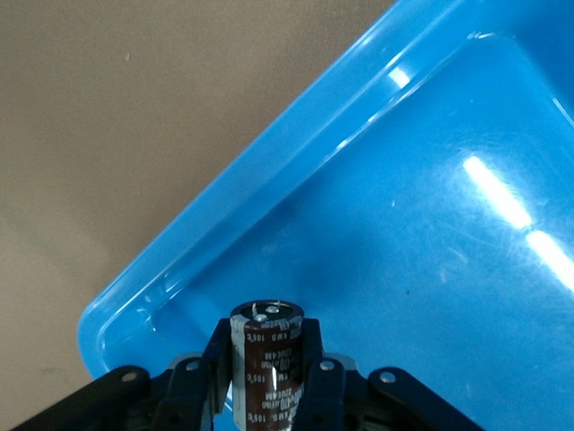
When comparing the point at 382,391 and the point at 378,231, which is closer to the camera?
the point at 382,391

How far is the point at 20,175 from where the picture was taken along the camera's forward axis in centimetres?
18.5

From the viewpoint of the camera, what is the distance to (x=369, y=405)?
10.6 centimetres

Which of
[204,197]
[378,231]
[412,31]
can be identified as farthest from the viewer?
[378,231]

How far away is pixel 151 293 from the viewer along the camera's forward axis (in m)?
0.16

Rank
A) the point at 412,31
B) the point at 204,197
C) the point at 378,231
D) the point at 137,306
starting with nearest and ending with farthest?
1. the point at 412,31
2. the point at 204,197
3. the point at 378,231
4. the point at 137,306

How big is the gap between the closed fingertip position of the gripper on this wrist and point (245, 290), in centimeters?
3.1

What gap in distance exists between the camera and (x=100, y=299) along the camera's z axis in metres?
0.16

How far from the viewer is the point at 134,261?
0.15 meters

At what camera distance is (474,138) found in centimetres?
13.2

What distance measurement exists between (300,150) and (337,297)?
0.08m

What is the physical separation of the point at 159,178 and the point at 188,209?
45mm

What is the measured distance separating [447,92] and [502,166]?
3.6 cm

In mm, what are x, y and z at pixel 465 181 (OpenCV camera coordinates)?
(70, -15, 137)

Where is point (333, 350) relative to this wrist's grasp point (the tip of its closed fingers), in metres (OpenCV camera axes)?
(0.032, 0.004, 0.010)

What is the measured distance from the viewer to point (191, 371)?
114mm

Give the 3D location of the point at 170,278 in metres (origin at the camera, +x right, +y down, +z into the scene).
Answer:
(-0.060, 0.030, 0.175)

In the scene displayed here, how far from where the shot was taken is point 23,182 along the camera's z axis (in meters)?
0.19

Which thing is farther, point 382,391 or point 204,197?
point 204,197

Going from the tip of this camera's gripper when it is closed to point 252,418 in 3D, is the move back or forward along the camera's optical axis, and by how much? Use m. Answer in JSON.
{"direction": "back", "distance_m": 0.032}

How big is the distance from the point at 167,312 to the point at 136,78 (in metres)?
0.12

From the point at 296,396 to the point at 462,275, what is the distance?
0.282 feet

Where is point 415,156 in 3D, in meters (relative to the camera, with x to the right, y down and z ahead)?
(0.050, -0.025, 0.138)

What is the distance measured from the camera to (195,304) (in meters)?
0.18

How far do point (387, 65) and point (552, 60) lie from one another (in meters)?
0.06

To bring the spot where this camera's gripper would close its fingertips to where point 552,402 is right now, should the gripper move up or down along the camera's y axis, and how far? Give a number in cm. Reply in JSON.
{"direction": "down", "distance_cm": 2.1}

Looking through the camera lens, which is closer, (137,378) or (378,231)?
(137,378)
